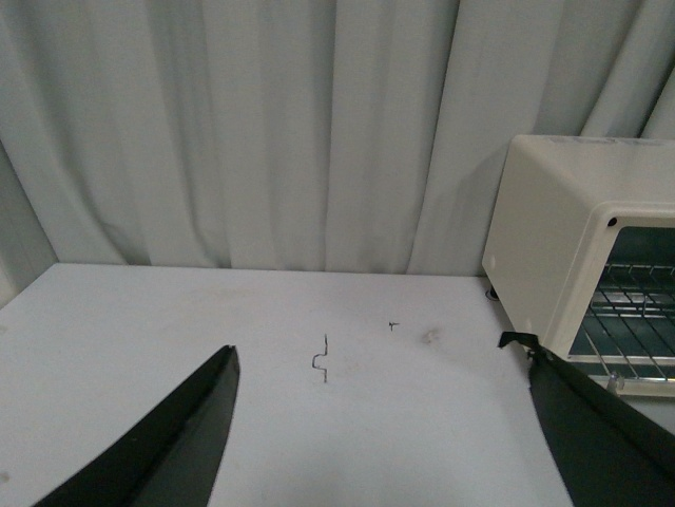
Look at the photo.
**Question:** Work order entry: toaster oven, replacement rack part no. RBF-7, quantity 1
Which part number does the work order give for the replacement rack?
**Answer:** RBF-7

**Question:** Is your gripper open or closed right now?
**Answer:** My gripper is open, with its two dark fingers spread wide apart.

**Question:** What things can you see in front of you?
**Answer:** I can see a white table, a cream toaster oven with a wire rack, and pale curtains behind them.

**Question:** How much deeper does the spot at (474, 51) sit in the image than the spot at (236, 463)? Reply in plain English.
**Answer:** The spot at (474, 51) is farther by 7.2 cm.

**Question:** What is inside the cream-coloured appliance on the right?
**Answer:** A wire rack

